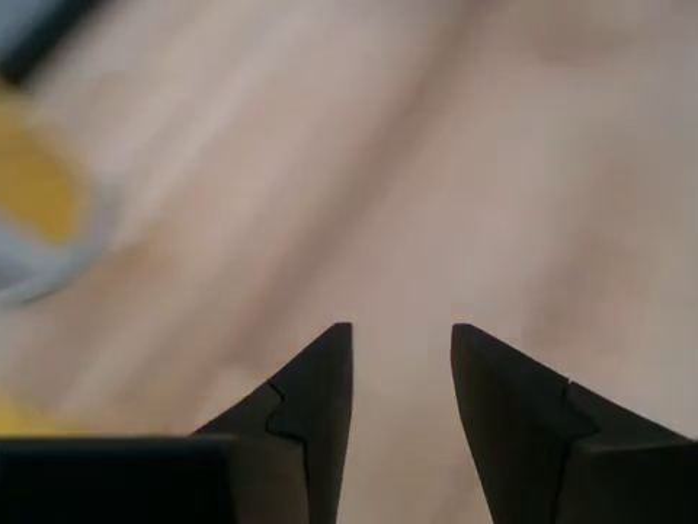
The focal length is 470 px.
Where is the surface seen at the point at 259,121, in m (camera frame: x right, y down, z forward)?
(-0.060, -0.094, 0.318)

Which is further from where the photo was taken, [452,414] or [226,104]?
[226,104]

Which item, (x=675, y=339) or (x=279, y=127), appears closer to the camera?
(x=675, y=339)

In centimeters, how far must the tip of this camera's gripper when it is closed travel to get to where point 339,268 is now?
16.6

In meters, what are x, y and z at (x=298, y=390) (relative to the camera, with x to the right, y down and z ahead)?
(-0.008, 0.020, 0.073)

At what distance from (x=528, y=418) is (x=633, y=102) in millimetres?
298

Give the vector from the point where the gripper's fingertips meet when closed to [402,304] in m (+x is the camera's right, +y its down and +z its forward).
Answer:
(0.017, 0.004, 0.152)

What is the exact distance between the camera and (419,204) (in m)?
0.282

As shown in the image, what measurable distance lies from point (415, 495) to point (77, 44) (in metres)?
0.394

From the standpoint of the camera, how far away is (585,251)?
259 millimetres

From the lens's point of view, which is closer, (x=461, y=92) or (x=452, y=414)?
(x=452, y=414)

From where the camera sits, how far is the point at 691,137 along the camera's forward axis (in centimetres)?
27.6

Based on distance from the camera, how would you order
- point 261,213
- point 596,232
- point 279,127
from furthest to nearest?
point 279,127, point 261,213, point 596,232

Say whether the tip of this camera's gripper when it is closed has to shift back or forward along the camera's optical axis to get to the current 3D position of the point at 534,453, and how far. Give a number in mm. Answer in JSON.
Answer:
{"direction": "back", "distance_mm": 44}

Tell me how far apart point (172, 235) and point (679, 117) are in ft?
1.056

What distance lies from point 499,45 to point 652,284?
0.605 feet

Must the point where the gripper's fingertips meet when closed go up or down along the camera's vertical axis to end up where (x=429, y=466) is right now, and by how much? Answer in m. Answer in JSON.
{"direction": "down", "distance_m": 0.081}

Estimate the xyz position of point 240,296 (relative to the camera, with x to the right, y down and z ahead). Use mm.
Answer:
(-63, 20, 275)

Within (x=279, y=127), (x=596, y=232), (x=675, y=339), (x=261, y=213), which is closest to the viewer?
(x=675, y=339)

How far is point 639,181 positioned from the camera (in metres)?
0.271

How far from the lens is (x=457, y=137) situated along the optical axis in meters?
0.296

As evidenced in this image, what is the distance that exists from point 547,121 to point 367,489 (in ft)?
0.786

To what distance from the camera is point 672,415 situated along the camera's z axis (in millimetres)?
225

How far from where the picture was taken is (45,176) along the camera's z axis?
0.798 feet

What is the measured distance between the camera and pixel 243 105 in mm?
325

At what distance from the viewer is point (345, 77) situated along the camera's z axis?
0.323 m

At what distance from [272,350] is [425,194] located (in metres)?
0.128
